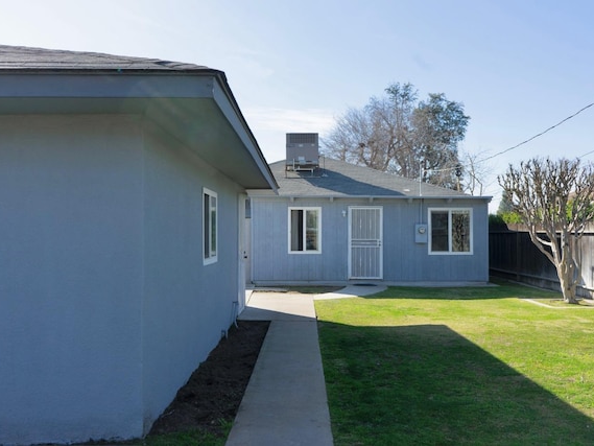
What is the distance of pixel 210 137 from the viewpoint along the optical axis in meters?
4.59

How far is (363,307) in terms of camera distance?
36.1ft

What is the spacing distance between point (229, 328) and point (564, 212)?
772cm

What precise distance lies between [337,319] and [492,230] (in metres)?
11.2

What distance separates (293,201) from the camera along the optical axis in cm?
1535

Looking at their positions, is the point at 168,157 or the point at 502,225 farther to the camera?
the point at 502,225

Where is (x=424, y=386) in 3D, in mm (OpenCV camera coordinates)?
(1283, 1652, 5263)

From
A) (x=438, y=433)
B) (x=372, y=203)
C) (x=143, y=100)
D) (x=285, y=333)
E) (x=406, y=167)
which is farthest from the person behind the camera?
(x=406, y=167)

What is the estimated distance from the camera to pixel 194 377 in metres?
5.58

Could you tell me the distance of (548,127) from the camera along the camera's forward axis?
54.7 ft

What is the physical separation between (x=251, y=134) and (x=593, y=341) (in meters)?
5.86

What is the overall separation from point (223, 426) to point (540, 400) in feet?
9.46

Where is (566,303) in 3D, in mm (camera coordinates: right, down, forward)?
(5897, 1760, 11372)

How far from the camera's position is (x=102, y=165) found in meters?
3.77

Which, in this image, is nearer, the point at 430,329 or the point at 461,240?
the point at 430,329

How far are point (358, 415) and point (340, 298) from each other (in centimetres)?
811

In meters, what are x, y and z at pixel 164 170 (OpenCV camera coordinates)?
(-1.10, -0.43, 4.39)

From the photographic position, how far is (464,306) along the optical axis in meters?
11.1

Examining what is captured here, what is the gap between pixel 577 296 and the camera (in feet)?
41.6

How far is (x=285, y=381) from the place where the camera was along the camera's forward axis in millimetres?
5480

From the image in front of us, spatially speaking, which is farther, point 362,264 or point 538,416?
point 362,264

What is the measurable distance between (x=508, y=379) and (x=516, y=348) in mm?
1640

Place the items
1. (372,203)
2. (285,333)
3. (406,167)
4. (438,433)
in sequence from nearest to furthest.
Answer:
(438,433), (285,333), (372,203), (406,167)
